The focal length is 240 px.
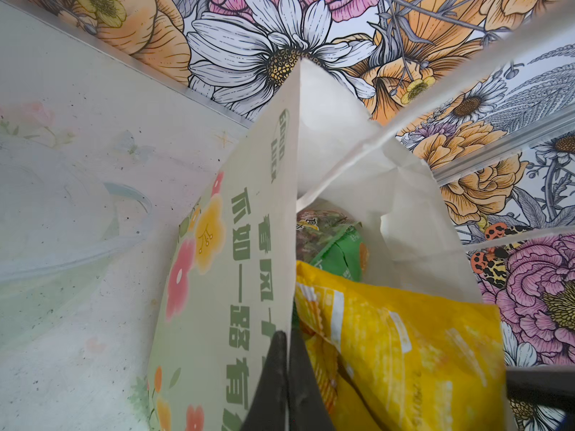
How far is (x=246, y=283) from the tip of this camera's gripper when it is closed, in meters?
0.033

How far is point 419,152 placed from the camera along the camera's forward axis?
657mm

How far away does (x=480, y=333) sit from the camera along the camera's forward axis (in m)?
0.107

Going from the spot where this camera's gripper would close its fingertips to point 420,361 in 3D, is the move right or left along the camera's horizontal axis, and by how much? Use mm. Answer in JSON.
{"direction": "right", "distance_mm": 49}

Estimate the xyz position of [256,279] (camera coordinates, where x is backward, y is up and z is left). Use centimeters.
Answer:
(-10.9, -2.7, 1.4)

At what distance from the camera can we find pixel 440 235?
0.186 m

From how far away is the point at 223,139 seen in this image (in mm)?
429

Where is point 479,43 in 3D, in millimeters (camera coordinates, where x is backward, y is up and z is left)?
(-407, 277, -331)

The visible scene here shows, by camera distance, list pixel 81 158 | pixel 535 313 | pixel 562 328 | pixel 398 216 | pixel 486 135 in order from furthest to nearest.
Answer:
1. pixel 486 135
2. pixel 535 313
3. pixel 562 328
4. pixel 81 158
5. pixel 398 216

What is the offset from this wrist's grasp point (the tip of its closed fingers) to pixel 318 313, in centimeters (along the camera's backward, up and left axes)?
(-0.5, 1.0, -1.3)

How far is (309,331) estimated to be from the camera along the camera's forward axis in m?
0.105

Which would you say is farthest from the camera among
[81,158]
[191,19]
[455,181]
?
[455,181]

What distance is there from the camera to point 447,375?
0.292 ft

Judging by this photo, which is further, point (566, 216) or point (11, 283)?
point (566, 216)

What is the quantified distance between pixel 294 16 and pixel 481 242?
2.245 ft

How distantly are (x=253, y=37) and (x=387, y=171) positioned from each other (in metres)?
0.315

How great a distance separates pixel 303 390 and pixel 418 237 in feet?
0.547

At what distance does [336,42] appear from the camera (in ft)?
1.263

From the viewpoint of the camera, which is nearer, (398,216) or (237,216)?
(237,216)

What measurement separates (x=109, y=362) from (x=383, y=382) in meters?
0.266

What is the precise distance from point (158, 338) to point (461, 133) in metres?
0.737

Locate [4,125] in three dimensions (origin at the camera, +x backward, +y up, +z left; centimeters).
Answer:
(-24.4, 8.5, 28.8)

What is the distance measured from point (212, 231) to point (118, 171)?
0.219 metres

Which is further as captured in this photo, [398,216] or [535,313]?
[535,313]

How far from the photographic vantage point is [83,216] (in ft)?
0.862

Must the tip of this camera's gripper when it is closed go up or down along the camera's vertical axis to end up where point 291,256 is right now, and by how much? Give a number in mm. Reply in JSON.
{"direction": "up", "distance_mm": 34}

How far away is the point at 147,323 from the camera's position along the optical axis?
0.269 m
